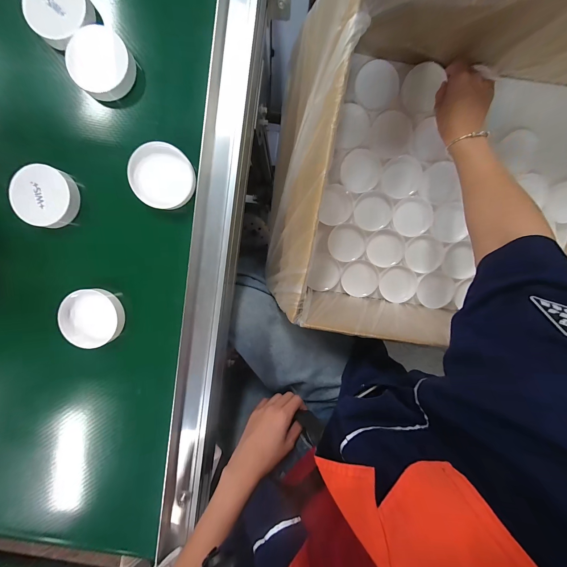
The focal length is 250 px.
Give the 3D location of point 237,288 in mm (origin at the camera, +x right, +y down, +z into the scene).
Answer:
(-79, 9, 433)

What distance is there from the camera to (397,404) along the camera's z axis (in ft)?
0.90

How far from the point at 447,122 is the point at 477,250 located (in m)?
0.24

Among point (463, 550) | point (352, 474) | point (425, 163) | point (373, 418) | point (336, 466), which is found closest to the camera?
point (463, 550)

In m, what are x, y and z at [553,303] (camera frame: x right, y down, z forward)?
(0.227, 0.017, 0.214)

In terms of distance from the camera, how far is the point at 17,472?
55.8 centimetres

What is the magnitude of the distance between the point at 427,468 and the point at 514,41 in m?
0.58

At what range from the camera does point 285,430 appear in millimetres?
384

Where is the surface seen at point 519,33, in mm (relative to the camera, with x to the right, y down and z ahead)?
(336, -355, 361)

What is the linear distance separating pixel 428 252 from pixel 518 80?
31.4 cm

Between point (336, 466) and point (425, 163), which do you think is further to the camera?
point (425, 163)

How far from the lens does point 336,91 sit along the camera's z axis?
0.928 ft

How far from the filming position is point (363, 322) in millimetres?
383

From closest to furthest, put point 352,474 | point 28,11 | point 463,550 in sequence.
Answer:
point 463,550 < point 352,474 < point 28,11

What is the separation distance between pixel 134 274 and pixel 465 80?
786mm

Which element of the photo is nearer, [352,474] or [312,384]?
[352,474]

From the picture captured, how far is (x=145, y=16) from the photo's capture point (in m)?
0.35

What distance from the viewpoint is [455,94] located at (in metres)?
0.39

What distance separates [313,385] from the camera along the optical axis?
447 millimetres

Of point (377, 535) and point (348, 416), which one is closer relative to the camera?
point (377, 535)

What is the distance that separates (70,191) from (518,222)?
54.9cm

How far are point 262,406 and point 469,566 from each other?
33.2 cm

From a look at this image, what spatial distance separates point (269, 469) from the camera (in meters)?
0.36
